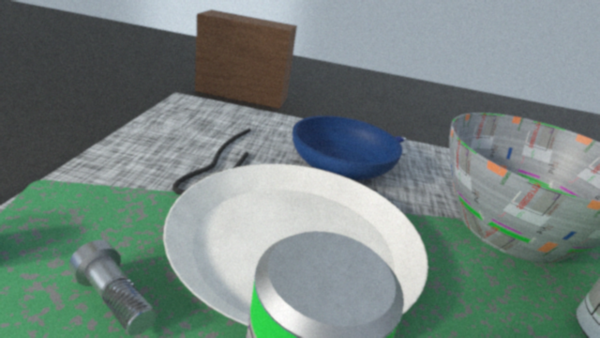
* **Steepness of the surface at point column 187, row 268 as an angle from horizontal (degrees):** 40 degrees
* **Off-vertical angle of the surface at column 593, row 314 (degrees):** 0 degrees
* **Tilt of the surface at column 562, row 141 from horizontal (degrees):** 77 degrees
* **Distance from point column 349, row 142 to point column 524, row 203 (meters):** 0.253 metres
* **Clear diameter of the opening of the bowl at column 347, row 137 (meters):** 0.129 metres
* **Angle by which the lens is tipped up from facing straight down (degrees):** 61 degrees
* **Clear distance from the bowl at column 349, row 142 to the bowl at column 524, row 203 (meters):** 0.056 metres
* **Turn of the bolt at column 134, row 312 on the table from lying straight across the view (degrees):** 43 degrees
